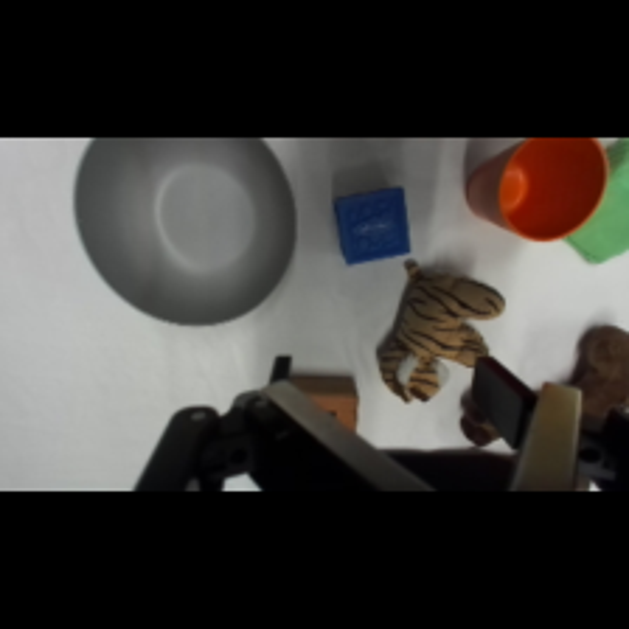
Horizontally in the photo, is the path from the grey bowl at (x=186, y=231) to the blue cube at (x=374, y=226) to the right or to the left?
right
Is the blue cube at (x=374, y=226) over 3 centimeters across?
yes
